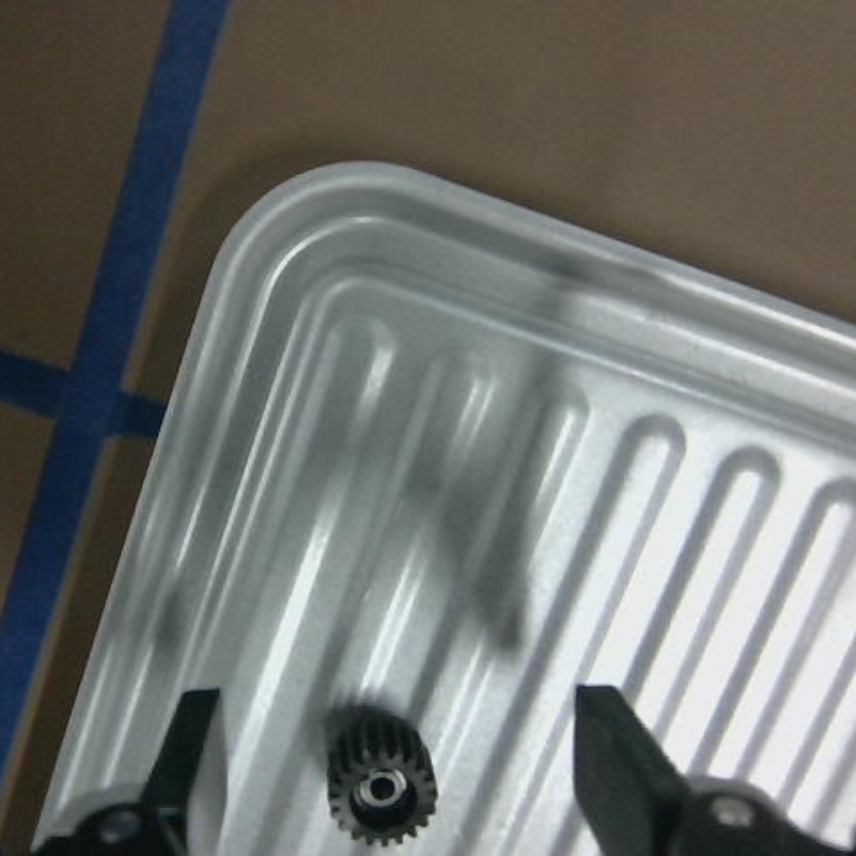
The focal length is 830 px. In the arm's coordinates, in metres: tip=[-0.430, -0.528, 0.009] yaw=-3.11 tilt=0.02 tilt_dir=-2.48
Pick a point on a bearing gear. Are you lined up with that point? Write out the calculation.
Bearing gear: at (380, 776)
Where the gripper would land: (392, 706)
Gap right in the picture ~ -0.003 m
Gap up in the picture ~ -0.012 m
Picture right, in the arm's axes = (cos(yaw), sin(yaw)) = (cos(-3.11), sin(-3.11)) = (-1.000, -0.032)
Picture up, in the arm's axes = (-sin(yaw), cos(yaw)) = (0.032, -1.000)
Move = gap right * picture right + gap up * picture up = -0.003 * (-1.000, -0.032) + (-0.012) * (0.032, -1.000) = (0.003, 0.012) m
New position = tip + move = (-0.430, -0.528) + (0.003, 0.012) = (-0.427, -0.516) m
Length of the move = sqrt(0.003**2 + 0.012**2) = 0.012 m
Lined up (within 0.02 m)? 0.012 < 0.02, so yes
